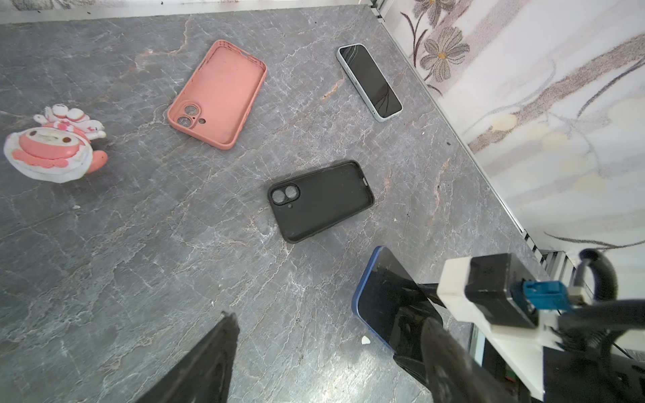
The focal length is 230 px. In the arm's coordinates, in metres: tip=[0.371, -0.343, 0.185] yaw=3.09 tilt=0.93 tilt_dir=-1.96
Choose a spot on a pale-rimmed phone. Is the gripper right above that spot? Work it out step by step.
Pale-rimmed phone: pixel (370, 81)
Going straight down, the gripper lands at: (260, 311)
Error right in the picture ≈ 0.156 m
Error up in the picture ≈ 0.359 m
Picture right, in the arm's axes = (cos(yaw), sin(yaw)) = (cos(3.09), sin(3.09)) = (-0.999, 0.052)
Picture up, in the arm's axes = (-sin(yaw), cos(yaw)) = (-0.052, -0.999)
Move = error right × picture right + error up × picture up = 0.156 × (-0.999, 0.052) + 0.359 × (-0.052, -0.999) = (-0.175, -0.351) m
New position = tip + move = (0.371, -0.343) + (-0.175, -0.351) = (0.196, -0.694) m
Length of the move = √((-0.175)² + (-0.351)²) = 0.392 m
Lined up (within 0.02 m)? 0.392 ≥ 0.02, so no
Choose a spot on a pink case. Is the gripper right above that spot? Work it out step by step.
Pink case: pixel (217, 94)
Going straight down, the gripper lands at: (260, 311)
Error right in the picture ≈ -0.083 m
Error up in the picture ≈ 0.242 m
Picture right, in the arm's axes = (cos(yaw), sin(yaw)) = (cos(3.09), sin(3.09)) = (-0.999, 0.052)
Picture up, in the arm's axes = (-sin(yaw), cos(yaw)) = (-0.052, -0.999)
Move = error right × picture right + error up × picture up = -0.083 × (-0.999, 0.052) + 0.242 × (-0.052, -0.999) = (0.070, -0.246) m
New position = tip + move = (0.371, -0.343) + (0.070, -0.246) = (0.441, -0.589) m
Length of the move = √(0.070² + (-0.246)²) = 0.256 m
Lined up (within 0.02 m)? 0.256 ≥ 0.02, so no
